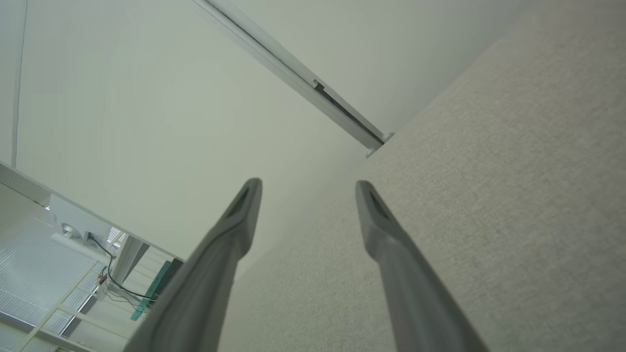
> Pixel (116, 258) is how far from the camera?
1362 mm.
> So how far away from us is pixel (513, 116) in this picture?
224 mm.
> Is pixel (162, 247) at a shallower depth than pixel (207, 128)? True or false?
False.
> How far away does pixel (393, 258) sit from the point where this was shot?
70 mm.
> How far from the camera would you say pixel (423, 142) is?
319 mm.
